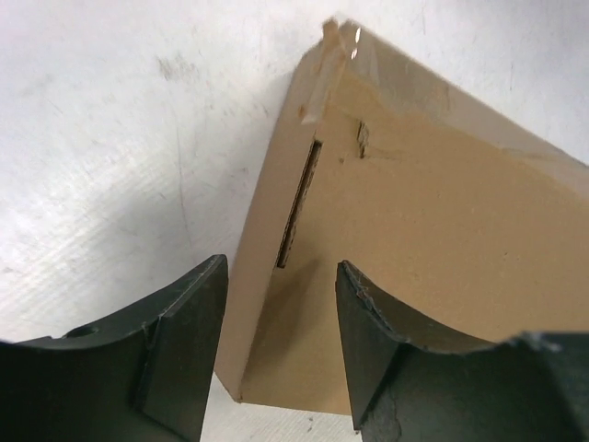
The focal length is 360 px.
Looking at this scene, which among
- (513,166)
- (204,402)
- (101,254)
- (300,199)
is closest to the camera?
(204,402)

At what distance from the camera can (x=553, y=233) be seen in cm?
23.3

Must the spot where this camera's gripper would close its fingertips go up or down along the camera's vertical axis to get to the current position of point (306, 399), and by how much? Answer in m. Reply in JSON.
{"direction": "down", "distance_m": 0.063}

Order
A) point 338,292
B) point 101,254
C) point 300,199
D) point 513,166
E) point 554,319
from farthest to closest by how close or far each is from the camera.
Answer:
point 554,319
point 513,166
point 101,254
point 300,199
point 338,292

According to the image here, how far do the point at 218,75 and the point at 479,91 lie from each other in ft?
0.697

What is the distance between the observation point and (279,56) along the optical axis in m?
0.220

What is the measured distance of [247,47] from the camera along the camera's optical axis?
0.212 metres

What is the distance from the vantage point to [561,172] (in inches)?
9.21

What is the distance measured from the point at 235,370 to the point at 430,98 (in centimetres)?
16.9

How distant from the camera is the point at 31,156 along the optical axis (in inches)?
6.76

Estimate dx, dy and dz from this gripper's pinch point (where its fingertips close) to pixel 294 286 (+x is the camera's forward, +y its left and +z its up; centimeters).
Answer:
(1.3, -0.6, -1.1)

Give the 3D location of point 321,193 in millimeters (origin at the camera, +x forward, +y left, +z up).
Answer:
(168, -13, 14)

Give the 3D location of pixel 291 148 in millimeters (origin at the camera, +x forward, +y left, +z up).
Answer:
(183, 1, 39)

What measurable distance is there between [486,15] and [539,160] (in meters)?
0.145

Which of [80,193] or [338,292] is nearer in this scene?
[338,292]

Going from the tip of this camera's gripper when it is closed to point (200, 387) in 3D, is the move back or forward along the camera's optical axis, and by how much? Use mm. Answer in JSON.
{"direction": "back", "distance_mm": 39}

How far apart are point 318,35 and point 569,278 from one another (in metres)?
0.233

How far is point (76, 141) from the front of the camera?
7.05 inches

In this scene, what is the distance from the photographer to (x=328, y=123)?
167 millimetres

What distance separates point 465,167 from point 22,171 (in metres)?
0.230

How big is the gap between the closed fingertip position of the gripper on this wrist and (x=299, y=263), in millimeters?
16

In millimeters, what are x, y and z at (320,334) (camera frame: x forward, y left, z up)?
(169, -13, -51)

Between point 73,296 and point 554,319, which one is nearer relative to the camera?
point 73,296

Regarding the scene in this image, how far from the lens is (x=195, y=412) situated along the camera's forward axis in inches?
4.18

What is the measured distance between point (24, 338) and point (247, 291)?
11.0cm

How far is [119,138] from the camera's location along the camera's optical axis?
7.35 inches

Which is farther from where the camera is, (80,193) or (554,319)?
(554,319)
